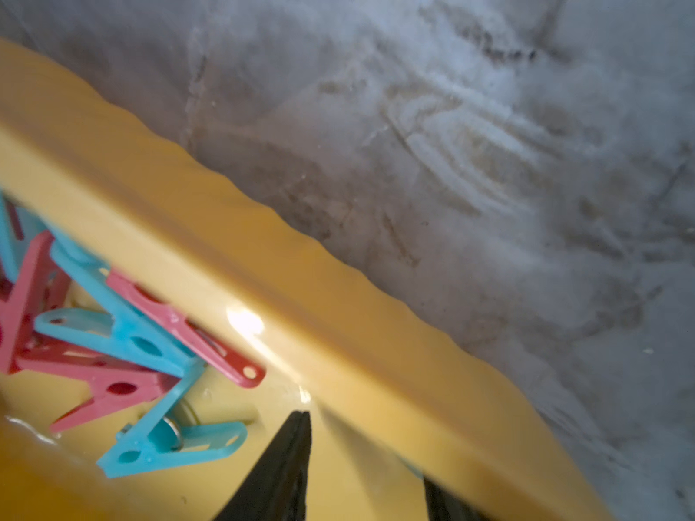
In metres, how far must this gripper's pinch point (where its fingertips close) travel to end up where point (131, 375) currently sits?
0.080

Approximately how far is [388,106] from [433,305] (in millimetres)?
59

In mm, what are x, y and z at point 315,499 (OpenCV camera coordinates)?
(-13, 90, 119)

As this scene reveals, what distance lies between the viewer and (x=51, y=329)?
102 mm

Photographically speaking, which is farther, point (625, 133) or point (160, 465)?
point (160, 465)

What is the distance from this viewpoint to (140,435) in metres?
0.109

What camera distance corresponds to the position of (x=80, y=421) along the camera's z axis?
0.113 m

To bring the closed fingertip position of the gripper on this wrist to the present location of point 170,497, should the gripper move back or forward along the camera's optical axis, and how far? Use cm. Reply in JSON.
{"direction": "forward", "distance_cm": 3.7}

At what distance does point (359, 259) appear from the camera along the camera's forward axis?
9.6cm

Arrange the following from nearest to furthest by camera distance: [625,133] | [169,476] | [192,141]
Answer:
[625,133] → [192,141] → [169,476]

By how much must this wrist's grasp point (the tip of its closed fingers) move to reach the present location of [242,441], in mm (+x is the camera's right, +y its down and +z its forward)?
(-46, 12, 16)

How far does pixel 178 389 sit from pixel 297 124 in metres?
0.090

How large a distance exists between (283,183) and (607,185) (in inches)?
3.76

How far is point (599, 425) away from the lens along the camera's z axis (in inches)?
3.73

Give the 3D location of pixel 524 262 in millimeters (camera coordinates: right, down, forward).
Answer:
(55, 1, 87)

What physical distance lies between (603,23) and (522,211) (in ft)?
0.155

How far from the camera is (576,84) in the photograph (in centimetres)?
7.4

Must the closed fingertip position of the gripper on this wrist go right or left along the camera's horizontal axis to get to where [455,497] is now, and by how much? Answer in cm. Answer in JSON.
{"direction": "right", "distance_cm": 1.7}

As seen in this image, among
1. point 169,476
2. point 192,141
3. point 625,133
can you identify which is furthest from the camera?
point 169,476

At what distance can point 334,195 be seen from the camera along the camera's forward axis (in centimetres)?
9.3

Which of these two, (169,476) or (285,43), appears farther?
(169,476)

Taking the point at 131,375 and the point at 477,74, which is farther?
the point at 131,375

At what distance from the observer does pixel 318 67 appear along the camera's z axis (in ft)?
0.278

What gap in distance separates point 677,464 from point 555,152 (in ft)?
0.360

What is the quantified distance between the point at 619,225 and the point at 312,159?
0.305 ft

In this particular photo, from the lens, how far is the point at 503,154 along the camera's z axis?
8.1cm

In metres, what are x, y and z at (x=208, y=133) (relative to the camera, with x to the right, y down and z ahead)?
(-0.043, -0.037, 0.095)
